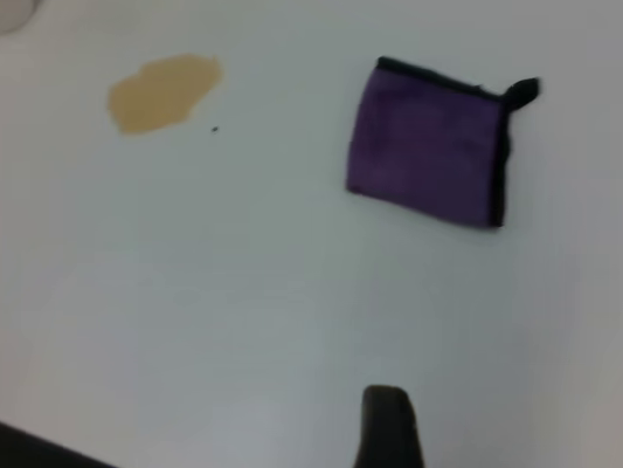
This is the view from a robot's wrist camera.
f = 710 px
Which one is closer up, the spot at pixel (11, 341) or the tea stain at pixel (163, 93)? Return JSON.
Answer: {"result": "spot at pixel (11, 341)"}
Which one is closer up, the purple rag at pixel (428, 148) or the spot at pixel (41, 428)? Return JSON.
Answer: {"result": "spot at pixel (41, 428)"}
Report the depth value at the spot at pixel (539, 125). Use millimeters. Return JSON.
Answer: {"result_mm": 537}
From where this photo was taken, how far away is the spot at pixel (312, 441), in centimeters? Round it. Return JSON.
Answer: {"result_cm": 43}
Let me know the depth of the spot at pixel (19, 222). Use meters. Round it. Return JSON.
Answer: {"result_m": 0.48}
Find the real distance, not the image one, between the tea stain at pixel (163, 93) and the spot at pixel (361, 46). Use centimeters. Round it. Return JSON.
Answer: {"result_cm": 16}
